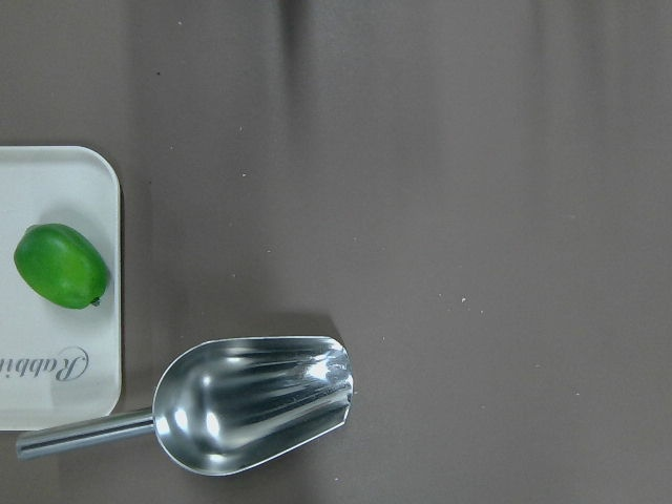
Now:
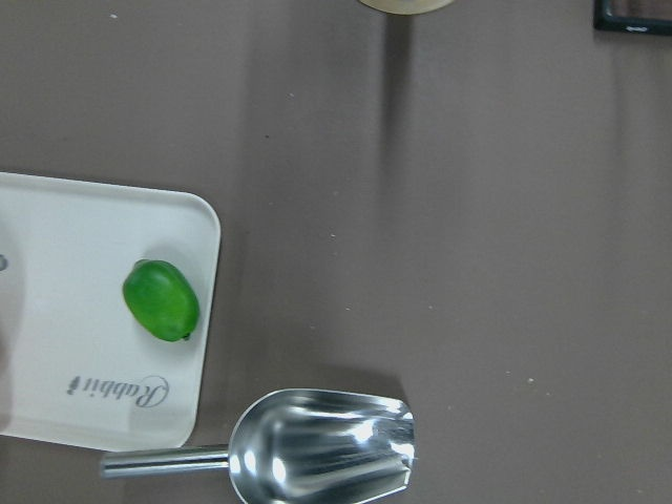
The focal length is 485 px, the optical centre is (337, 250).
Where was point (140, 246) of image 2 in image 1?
[31, 210]
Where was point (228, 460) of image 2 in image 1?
[154, 422]
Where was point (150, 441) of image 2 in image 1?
[77, 414]
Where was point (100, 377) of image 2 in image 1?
[13, 356]
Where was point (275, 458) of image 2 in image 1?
[208, 413]
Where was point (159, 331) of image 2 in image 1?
[61, 299]
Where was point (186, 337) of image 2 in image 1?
[95, 302]
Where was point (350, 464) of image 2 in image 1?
[288, 408]
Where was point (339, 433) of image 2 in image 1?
[273, 378]
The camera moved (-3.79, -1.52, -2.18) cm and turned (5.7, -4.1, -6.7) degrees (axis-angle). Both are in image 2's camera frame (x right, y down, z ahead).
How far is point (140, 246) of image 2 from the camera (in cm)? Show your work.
Match in image 1: (31, 210)
Lens distortion: small
With the camera's turn undone = (31, 210) rotated by (-5.7, 4.1, 6.7) degrees = (83, 227)
Disparity in x = 83 - 140 = -57 px
Pixels from centre = 83 - 337 = -254 px
Depth = (focal length · move right - pixels from centre · move ahead) / disparity = (485 · (-3.79) - (-254) · (-2.18)) / (-57) = (-1838.15 - 553.72) / (-57) = -2391.87 / (-57) = 42.0 cm
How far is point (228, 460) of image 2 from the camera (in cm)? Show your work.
Match in image 1: (154, 422)
Lens distortion: small
With the camera's turn undone = (154, 422) rotated by (-5.7, 4.1, 6.7) degrees = (165, 452)
Disparity in x = 165 - 228 = -63 px
Pixels from centre = 165 - 337 = -172 px
Depth = (focal length · move right - pixels from centre · move ahead) / disparity = (485 · (-3.79) - (-172) · (-2.18)) / (-63) = (-1838.15 - 374.96) / (-63) = -2213.11 / (-63) = 35.1 cm
